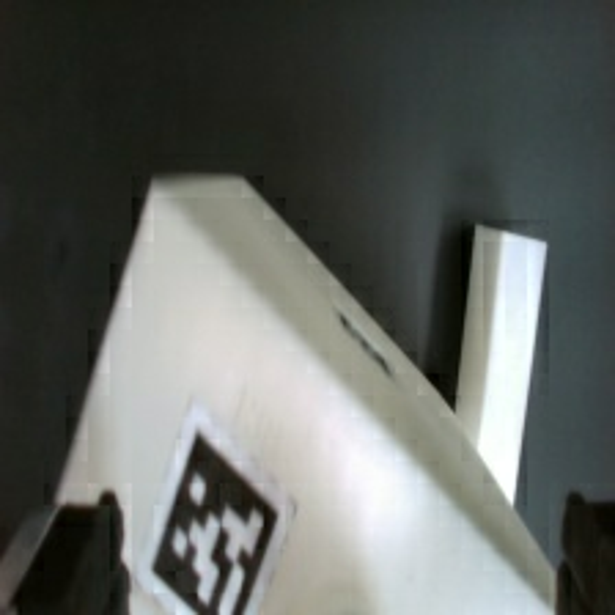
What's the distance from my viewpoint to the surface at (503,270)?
19.6 cm or so.
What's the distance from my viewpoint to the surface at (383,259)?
22.3 cm or so.
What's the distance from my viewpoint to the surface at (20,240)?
21.6 cm or so.
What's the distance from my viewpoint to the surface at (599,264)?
22.6 cm or so.
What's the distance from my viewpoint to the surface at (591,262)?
22.6 cm or so.
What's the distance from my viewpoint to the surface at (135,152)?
21.4 cm or so.
